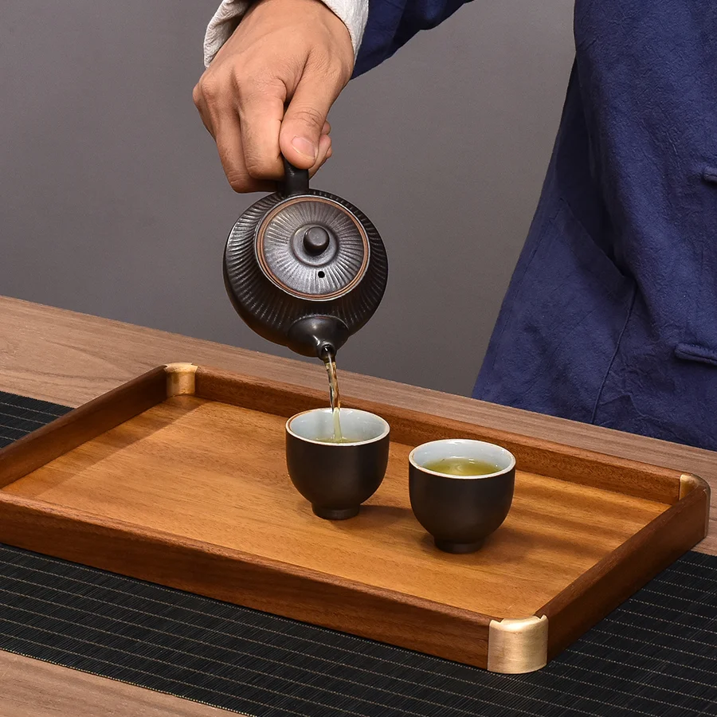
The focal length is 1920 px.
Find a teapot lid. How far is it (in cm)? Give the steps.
Pixel: (312, 247)
Endpoints: (257, 225), (366, 268)
Apparent size = √((366 − 257)² + (268 − 225)²) = 117 px
True size ≈ 7.4 cm
Distance from the camera = focal length × true size / apparent size = 1920 × 7.4 / 117 = 121.4 cm
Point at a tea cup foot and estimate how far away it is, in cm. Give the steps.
Pixel: (458, 546)
Endpoints: (436, 546), (482, 546)
Apparent size = 482 − 436 = 46 px
True size ≈ 2.7 cm
Distance from the camera = focal length × true size / apparent size = 1920 × 2.7 / 46 = 112.7 cm
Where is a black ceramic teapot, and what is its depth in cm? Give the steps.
Pixel: (305, 268)
Endpoints: (284, 159), (332, 354)
Apparent size = √((332 − 284)² + (354 − 159)²) = 201 px
True size ≈ 12.7 cm
Distance from the camera = focal length × true size / apparent size = 1920 × 12.7 / 201 = 121.3 cm
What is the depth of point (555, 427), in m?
1.335
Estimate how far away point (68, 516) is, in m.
1.108
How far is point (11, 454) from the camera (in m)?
1.207
